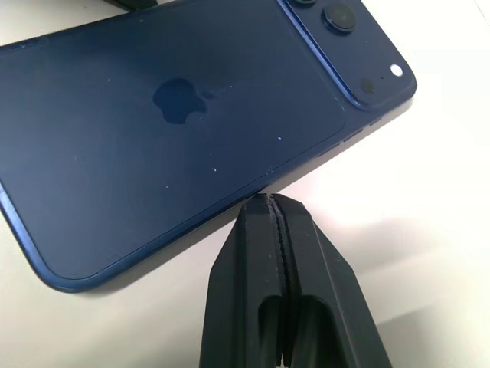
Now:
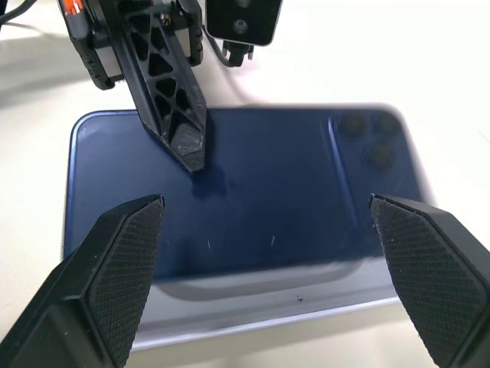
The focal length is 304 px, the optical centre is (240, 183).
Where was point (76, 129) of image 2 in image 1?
out of view
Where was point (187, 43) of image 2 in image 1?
out of view
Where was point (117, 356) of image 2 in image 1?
on the gripper
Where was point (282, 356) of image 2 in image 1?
out of view
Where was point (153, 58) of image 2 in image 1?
out of view
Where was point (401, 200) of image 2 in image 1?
on the gripper
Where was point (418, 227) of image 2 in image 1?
on the gripper
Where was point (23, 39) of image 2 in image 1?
out of view
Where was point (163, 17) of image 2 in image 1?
out of view
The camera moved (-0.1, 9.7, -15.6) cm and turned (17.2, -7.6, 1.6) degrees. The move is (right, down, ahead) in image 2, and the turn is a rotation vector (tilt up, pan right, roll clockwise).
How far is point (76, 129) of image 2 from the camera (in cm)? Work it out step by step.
In image 1: out of view, so can't triangulate
Depth: about 13.6 cm
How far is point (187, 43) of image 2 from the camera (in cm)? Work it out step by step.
In image 1: out of view, so can't triangulate
Depth: about 15.7 cm
